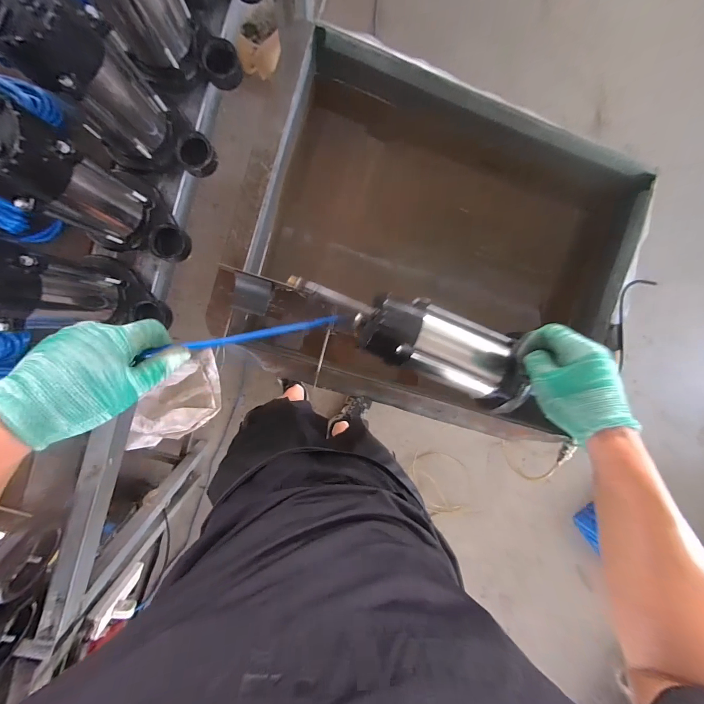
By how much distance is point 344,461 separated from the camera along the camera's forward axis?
1.583 ft

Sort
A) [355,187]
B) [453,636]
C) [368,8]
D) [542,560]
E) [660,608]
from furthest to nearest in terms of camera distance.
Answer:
[542,560] > [368,8] > [355,187] > [660,608] > [453,636]

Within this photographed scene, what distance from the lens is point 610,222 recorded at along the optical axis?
63.8 centimetres

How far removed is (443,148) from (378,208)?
0.621 feet

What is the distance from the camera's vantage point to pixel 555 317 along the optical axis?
0.779m

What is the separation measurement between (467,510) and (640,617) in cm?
134.2

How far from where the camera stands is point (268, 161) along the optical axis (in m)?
0.528

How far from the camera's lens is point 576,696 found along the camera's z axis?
1.270 meters

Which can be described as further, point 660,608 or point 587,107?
point 587,107

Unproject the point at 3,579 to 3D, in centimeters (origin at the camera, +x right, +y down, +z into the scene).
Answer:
(-48.3, 31.6, 44.0)

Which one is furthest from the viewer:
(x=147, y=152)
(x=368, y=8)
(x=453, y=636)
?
(x=368, y=8)

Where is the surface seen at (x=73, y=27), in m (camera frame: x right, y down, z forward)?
(-0.262, -0.305, 0.298)

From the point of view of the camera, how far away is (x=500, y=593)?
4.818 ft

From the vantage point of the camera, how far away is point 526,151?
25.20 inches

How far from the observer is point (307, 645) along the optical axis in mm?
197

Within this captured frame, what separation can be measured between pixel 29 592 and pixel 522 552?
1.637 m

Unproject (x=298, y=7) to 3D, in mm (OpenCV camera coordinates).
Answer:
(-134, -865, 797)

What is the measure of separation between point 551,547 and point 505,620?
1.477 ft

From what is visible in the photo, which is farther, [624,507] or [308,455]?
[308,455]

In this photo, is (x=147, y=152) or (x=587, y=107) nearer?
(x=147, y=152)

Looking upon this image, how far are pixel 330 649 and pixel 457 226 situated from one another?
31.25 inches

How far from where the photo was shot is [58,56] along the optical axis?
1.007ft

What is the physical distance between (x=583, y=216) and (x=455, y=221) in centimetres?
25.9
